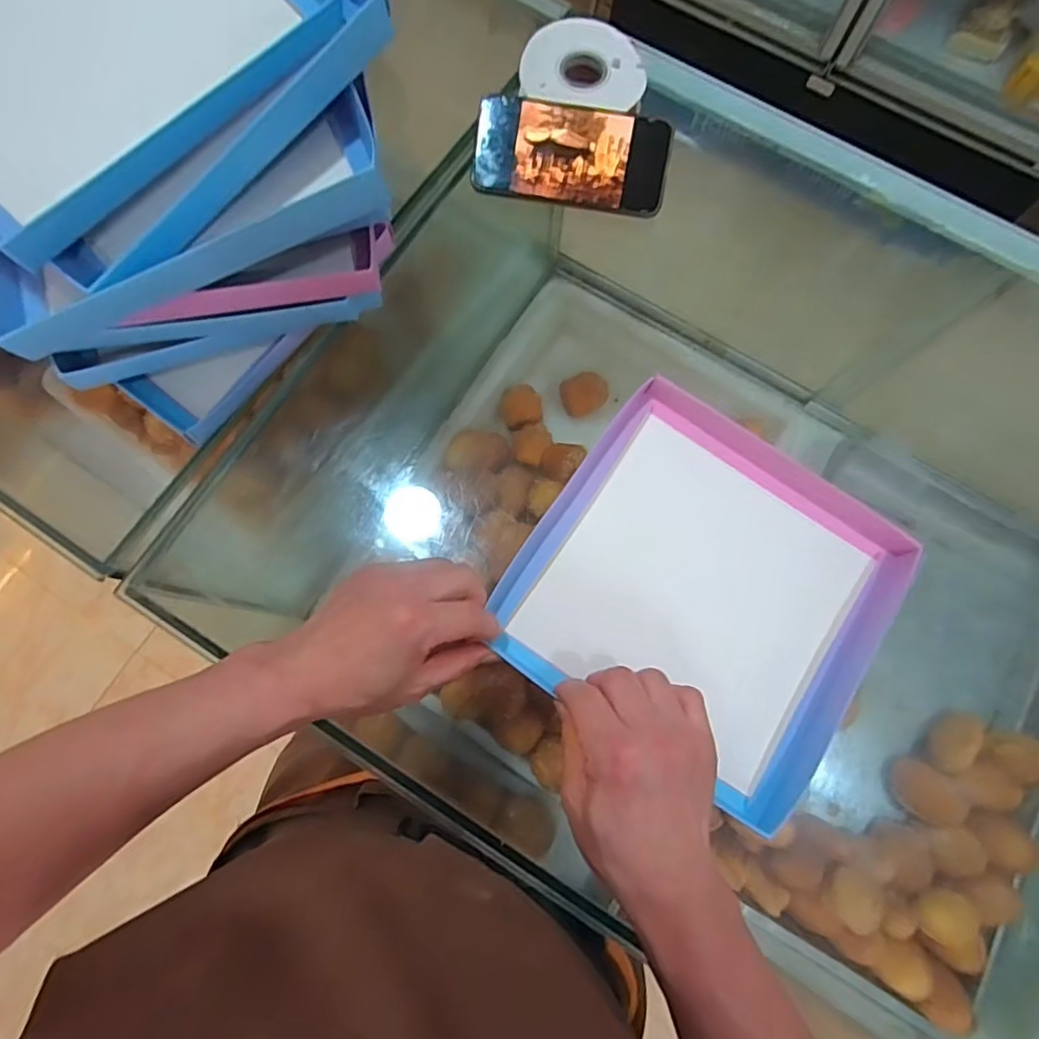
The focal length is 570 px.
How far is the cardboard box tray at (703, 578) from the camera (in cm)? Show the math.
Edges: (551, 504), (851, 703)
True span across the view ≈ 25.5 cm
Span in the image = √((851 − 551)² + (703 − 504)²) = 360 px
Depth = focal length × true span / span in the image = 570 × 25.5 / 360 = 40.4 cm
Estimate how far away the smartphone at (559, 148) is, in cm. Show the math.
Edges: (475, 140), (667, 171)
True span across the view ≈ 16.3 cm
Span in the image = √((667 − 475)² + (171 − 140)²) = 194 px
Depth = focal length × true span / span in the image = 570 × 16.3 / 194 = 47.9 cm
